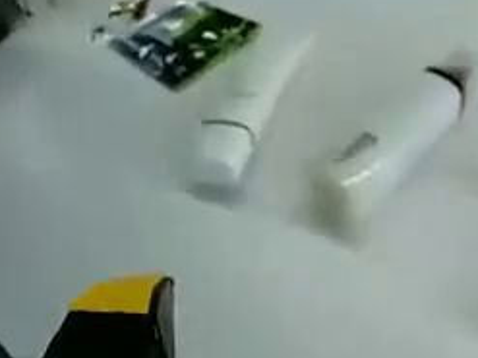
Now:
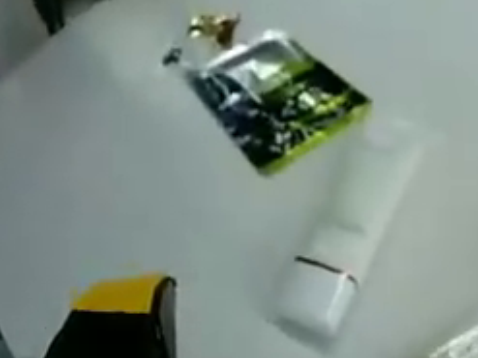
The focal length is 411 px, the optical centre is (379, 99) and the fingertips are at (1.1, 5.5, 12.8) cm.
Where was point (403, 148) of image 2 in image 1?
[292, 38]
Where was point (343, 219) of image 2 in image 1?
[240, 91]
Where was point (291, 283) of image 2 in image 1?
[199, 145]
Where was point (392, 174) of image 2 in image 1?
[282, 56]
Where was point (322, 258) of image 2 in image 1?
[222, 118]
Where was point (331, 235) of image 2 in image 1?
[231, 103]
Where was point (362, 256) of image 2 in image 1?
[259, 114]
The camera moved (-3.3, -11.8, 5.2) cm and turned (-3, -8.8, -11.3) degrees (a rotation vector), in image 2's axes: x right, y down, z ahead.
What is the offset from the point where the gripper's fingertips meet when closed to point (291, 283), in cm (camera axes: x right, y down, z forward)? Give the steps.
Match in image 1: (199, 145)
Lens distortion: too large to triangulate
Depth by eye ≈ 22.8 cm
Right of the camera ≈ -5.4 cm
Down from the camera ≈ 11.2 cm
Offset = (right, down, depth) − fingertips = (-5.4, 11.2, 22.8) − (1.1, 5.5, 12.8) = (-6.5, 5.7, 10.0) cm
If I closed now, would that point be between the fingertips? no
